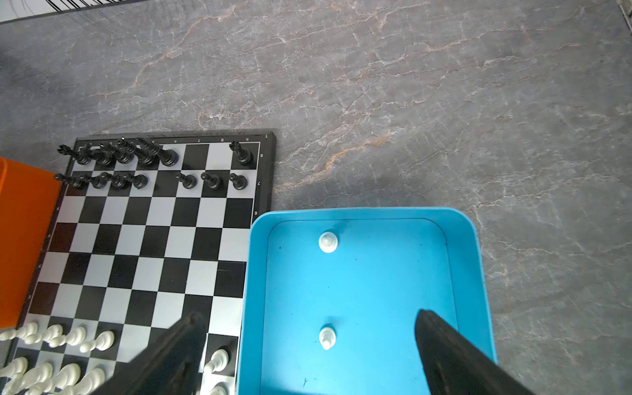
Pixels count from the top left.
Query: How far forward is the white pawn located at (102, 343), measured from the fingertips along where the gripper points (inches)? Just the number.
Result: 3.0
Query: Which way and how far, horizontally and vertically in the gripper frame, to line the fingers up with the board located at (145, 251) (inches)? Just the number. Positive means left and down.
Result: [7.0, 2.9]
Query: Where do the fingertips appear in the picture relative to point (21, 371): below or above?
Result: above
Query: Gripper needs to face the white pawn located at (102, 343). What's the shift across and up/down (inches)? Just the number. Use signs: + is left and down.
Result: [8.0, 5.3]
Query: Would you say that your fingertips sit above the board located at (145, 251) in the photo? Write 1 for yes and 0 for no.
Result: 0
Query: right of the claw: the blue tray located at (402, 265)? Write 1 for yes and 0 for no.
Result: 1
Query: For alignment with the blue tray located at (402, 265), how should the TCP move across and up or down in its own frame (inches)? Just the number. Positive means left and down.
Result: [-3.8, 2.7]
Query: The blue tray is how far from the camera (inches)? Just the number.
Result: 8.7
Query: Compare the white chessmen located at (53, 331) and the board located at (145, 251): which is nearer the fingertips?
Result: board
